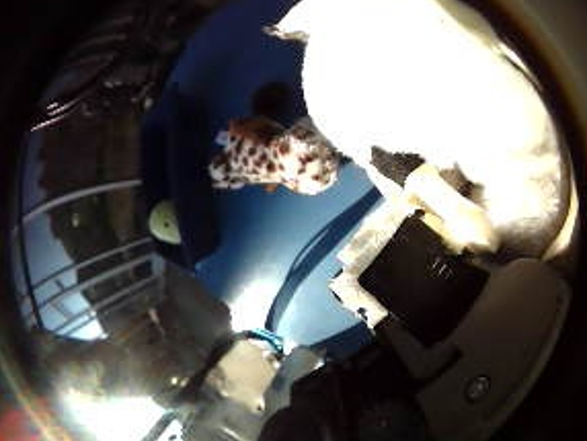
- How far away from the viewer does pixel (356, 323) sit in meters?
- Around 0.256 metres.
- How far away from the viewer does pixel (267, 175) sit in meters?
- Around 0.183 metres.
- How far away from the viewer does pixel (220, 173) sit in meters?
- Around 0.184 metres.
- How far away from the viewer does pixel (216, 263) sit in meters?
- Around 0.384 metres.
